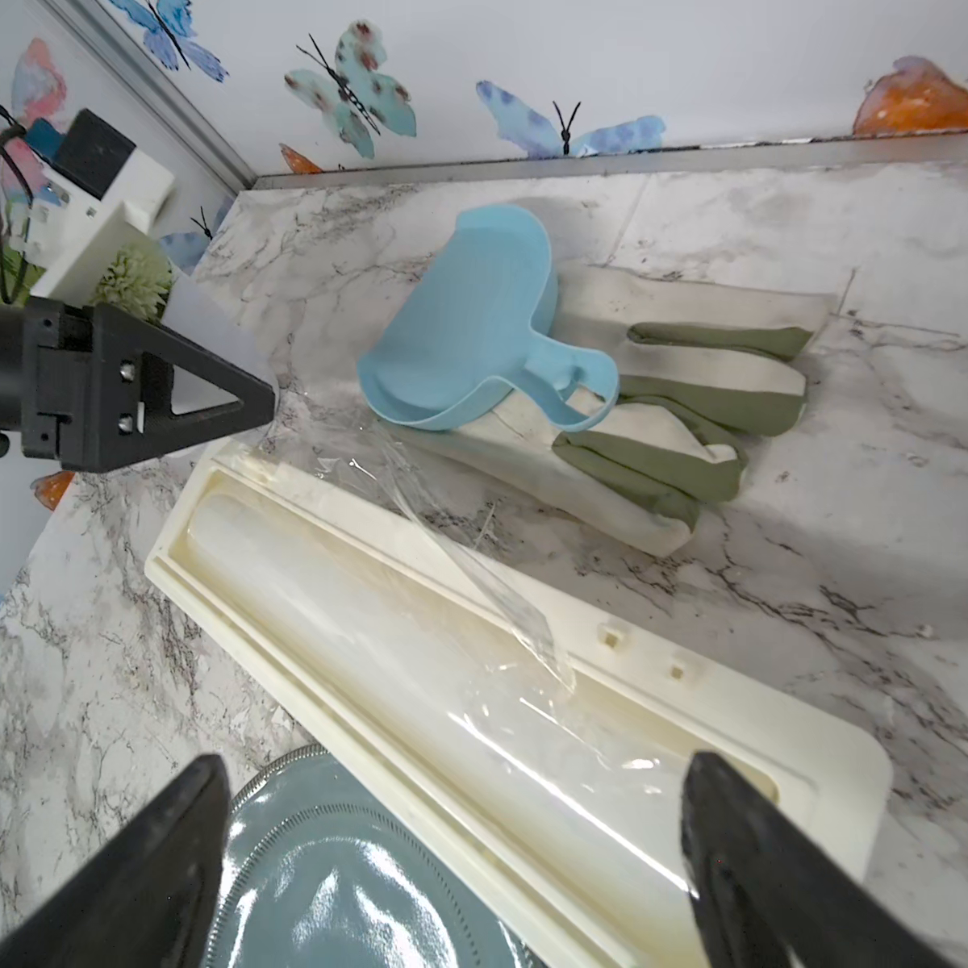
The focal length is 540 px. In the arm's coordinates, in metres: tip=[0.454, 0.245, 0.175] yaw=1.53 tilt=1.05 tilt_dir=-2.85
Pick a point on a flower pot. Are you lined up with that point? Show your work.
Flower pot: at (131, 277)
Going straight down, the gripper lands at: (590, 793)
Gap right in the image ~ -0.217 m
Gap up in the image ~ 0.244 m
Image right, in the arm's axes = (cos(yaw), sin(yaw)) = (cos(1.53), sin(1.53)) = (0.041, 0.999)
Image up, in the arm's axes = (-sin(yaw), cos(yaw)) = (-0.999, 0.041)
Move = gap right * image right + gap up * image up = -0.217 * (0.041, 0.999) + 0.244 * (-0.999, 0.041) = (-0.253, -0.207) m
Goal = tip + move = (0.454, 0.245) + (-0.253, -0.207) = (0.201, 0.038) m
Length of the move = sqrt((-0.253)**2 + (-0.207)**2) = 0.327 m
Lined up (within 0.02 m)? 0.327 >= 0.02, so no
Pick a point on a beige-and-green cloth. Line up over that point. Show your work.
Beige-and-green cloth: at (692, 395)
Going straight down, the gripper lands at: (590, 793)
Gap right in the image ~ 0.052 m
Gap up in the image ~ 0.155 m
Image right, in the arm's axes = (cos(yaw), sin(yaw)) = (cos(1.53), sin(1.53)) = (0.041, 0.999)
Image up, in the arm's axes = (-sin(yaw), cos(yaw)) = (-0.999, 0.041)
Move = gap right * image right + gap up * image up = 0.052 * (0.041, 0.999) + 0.155 * (-0.999, 0.041) = (-0.153, 0.058) m
Goal = tip + move = (0.454, 0.245) + (-0.153, 0.058) = (0.301, 0.303) m
Length of the move = sqrt((-0.153)**2 + 0.058**2) = 0.164 m
Already lined up (within 0.02 m)? 0.164 >= 0.02, so no
